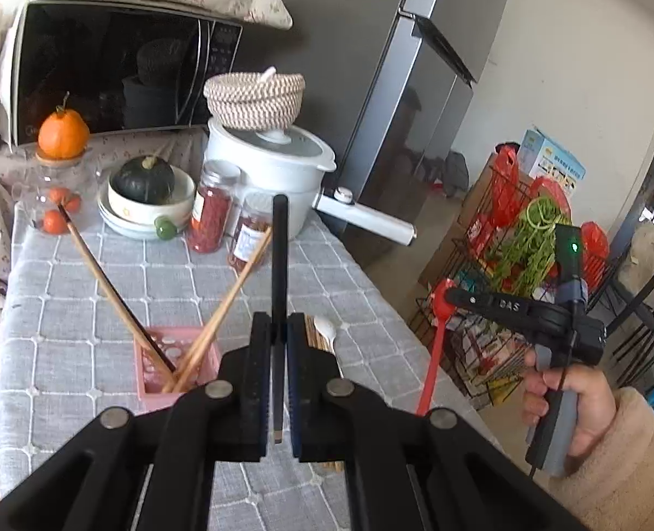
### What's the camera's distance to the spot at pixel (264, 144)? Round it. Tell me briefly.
52 cm or so.

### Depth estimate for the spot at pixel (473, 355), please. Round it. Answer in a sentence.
It's roughly 66 cm from the lens.

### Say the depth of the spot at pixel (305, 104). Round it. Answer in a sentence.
It's about 75 cm away.

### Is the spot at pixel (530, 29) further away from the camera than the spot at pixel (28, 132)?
Yes.

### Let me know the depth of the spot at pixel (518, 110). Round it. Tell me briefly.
Roughly 226 cm.

